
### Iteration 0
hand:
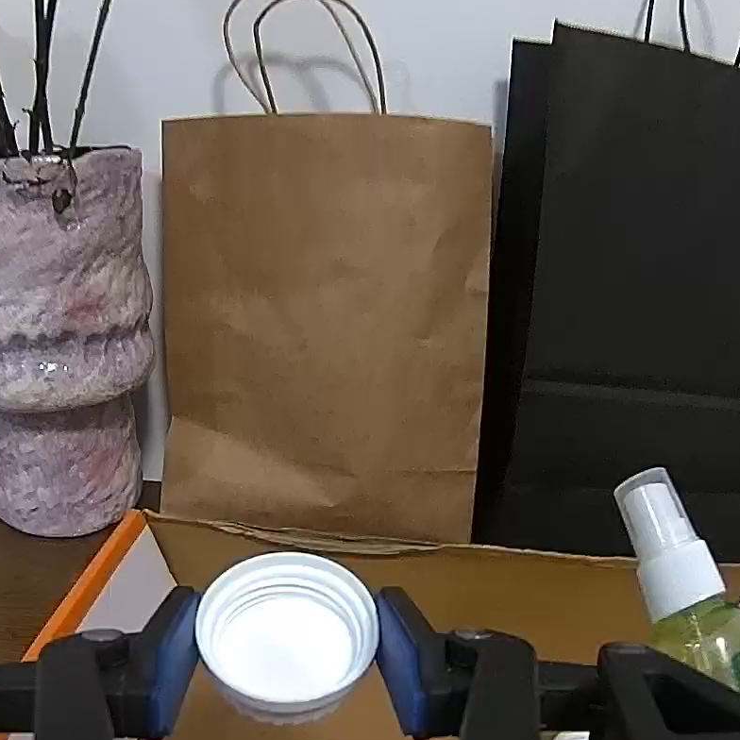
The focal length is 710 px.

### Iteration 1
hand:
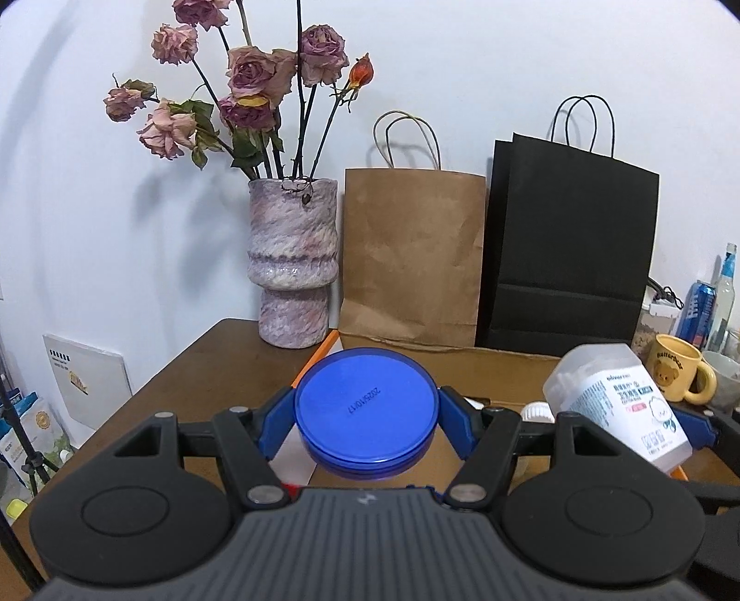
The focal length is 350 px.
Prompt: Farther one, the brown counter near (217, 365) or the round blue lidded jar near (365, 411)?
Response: brown counter

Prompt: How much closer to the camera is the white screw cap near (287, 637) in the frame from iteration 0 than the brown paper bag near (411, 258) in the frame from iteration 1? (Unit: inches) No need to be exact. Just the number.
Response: 13

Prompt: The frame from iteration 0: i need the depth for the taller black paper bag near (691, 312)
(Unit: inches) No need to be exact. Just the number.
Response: 14

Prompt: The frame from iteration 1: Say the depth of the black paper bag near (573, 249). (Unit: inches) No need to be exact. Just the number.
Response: 16

